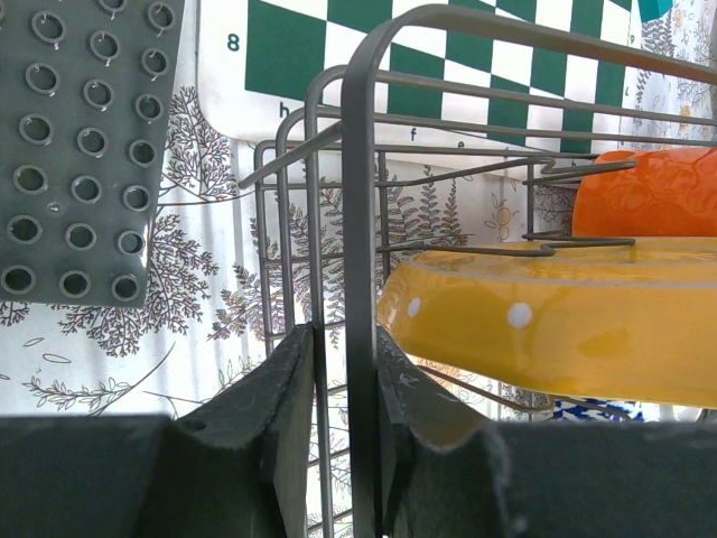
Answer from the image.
If the dotted yellow-orange plate at pixel 673,319 were pushed to the right in the image, would it end up nearer the photo's centre?
No
After a pan to centre the glossy orange cup at pixel 697,191 that goes twice as far as needed, on which side of centre does the glossy orange cup at pixel 697,191 end up, right or left?
Left
